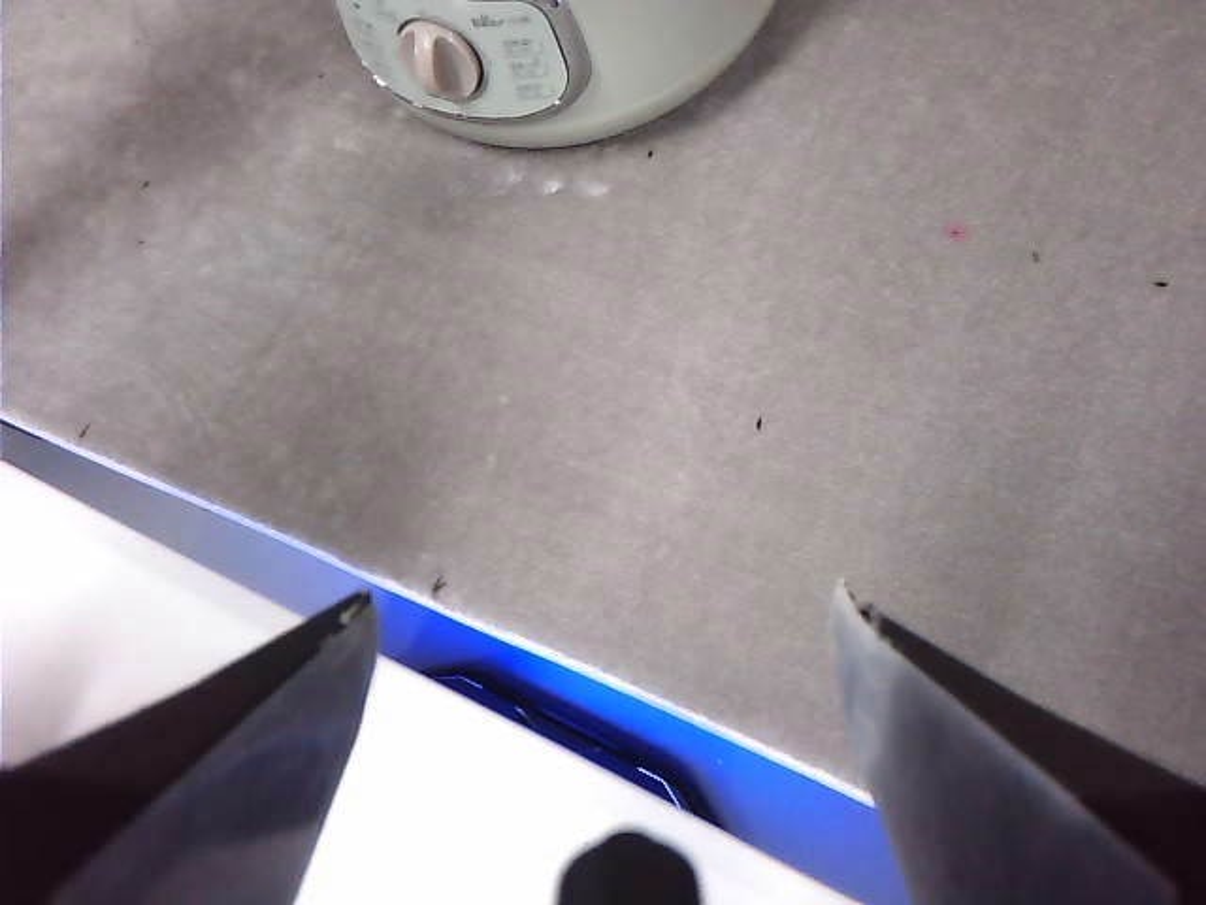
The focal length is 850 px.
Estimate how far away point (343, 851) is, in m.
0.345
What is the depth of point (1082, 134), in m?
0.406
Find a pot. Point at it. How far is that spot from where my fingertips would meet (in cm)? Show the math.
Where the fingertips would meet: at (617, 613), depth ≈ 13.4 cm
Pot: at (641, 57), depth ≈ 39.1 cm
Forward = object depth − fingertip depth = 39.1 − 13.4 = 25.7 cm
Right of the fingertips ≈ 1.1 cm
Down from the fingertips ≈ -20.6 cm
Distance = √(forward² + right² + down²) = √(25.7² + 1.1² + (-20.6)²) = 33.0 cm
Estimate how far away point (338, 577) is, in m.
0.391
